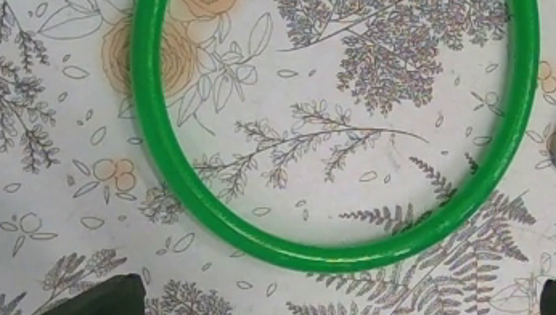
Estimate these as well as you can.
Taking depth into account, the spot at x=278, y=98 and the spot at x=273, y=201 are 4.6 centimetres apart.
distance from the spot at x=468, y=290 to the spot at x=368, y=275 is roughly 5.1 centimetres
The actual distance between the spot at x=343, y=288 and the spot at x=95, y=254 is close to 10.9 centimetres.
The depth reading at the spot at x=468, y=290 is 32.2 centimetres.
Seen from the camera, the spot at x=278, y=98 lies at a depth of 31.3 centimetres.
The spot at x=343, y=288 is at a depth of 31.3 centimetres.
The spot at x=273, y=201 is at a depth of 31.0 centimetres.
